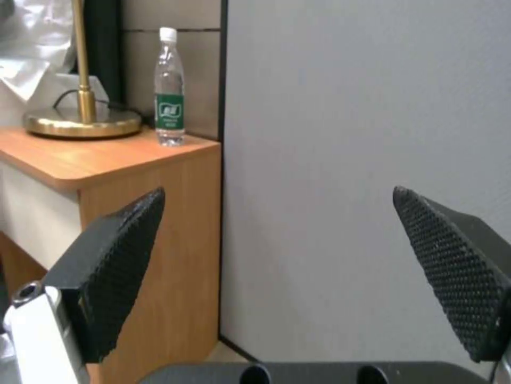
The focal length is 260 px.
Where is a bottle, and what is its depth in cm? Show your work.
Position in the image: (169, 76)
Edge pixels: (154, 87), (183, 86)
Apparent size = sqrt((183 - 154)^2 + (87 - 86)^2) = 29 px
Physical size: about 6.0 cm
Distance from the camera = focal length * physical size / apparent size = 260 * 6.0 / 29 = 53.8 cm
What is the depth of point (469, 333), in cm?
7.9
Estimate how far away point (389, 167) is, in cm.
43.6
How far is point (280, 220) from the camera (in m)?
0.57
